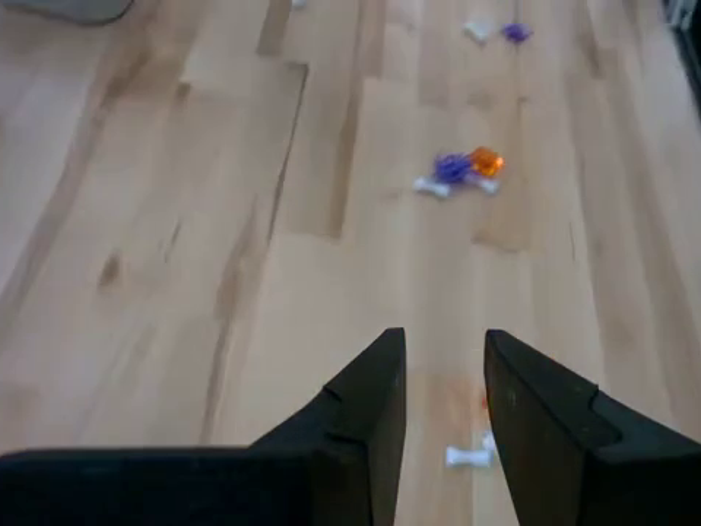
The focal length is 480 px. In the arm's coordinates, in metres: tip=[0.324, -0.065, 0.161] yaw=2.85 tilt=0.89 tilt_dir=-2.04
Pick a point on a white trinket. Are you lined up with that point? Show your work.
White trinket: pixel (468, 453)
Where the gripper would land if it went straight down: (357, 456)
Gap right in the picture ≈ 0.061 m
Gap up in the picture ≈ 0.003 m
Picture right, in the arm's axes = (cos(yaw), sin(yaw)) = (cos(2.85), sin(2.85)) = (-0.958, 0.287)
Picture up, in the arm's axes = (-sin(yaw), cos(yaw)) = (-0.287, -0.958)
Move = gap right * picture right + gap up * picture up = 0.061 * (-0.958, 0.287) + 0.003 * (-0.287, -0.958) = (-0.059, 0.015) m
Target = tip + move = (0.324, -0.065) + (-0.059, 0.015) = (0.265, -0.050) m
Length of the move = sqrt((-0.059)^2 + 0.015^2) = 0.061 m
Lined up (within 0.02 m)? 0.061 >= 0.02, so no
